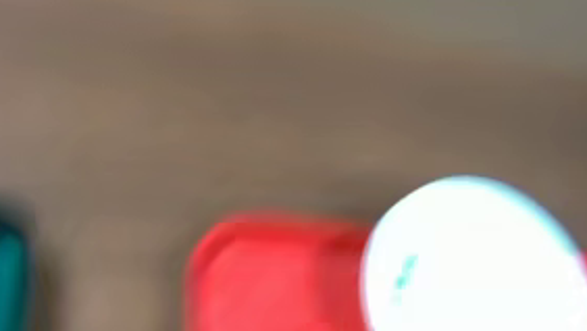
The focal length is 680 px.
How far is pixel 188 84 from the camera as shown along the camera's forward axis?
0.527 m

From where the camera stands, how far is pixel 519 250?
51.4 centimetres

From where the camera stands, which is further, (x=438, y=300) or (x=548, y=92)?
(x=548, y=92)

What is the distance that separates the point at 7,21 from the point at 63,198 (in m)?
0.155

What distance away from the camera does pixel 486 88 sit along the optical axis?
0.647 m

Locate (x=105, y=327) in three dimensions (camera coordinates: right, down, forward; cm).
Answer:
(-11.2, 9.7, 40.0)

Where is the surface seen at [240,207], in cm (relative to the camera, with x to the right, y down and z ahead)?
(-3.7, 3.0, 48.0)

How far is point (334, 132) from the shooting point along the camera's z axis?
551 millimetres

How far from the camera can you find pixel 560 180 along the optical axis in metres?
0.611

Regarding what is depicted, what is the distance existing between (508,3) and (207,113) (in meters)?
0.313

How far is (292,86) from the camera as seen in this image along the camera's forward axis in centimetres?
56.4

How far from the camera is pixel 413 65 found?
629 mm

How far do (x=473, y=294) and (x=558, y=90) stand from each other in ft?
0.947

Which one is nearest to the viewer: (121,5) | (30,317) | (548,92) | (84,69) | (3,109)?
(30,317)

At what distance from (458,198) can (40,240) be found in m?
0.294

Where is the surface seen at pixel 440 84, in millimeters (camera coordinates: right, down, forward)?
(135, -74, 626)

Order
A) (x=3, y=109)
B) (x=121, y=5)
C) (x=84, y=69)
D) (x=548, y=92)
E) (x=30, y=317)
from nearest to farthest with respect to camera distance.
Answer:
(x=30, y=317), (x=3, y=109), (x=84, y=69), (x=121, y=5), (x=548, y=92)

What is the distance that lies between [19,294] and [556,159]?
47.3 cm

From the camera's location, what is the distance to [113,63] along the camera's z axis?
20.26 inches

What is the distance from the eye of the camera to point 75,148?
46.3 cm

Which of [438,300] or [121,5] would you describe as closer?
[438,300]

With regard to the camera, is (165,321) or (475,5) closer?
(165,321)

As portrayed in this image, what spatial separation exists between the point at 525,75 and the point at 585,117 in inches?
2.90
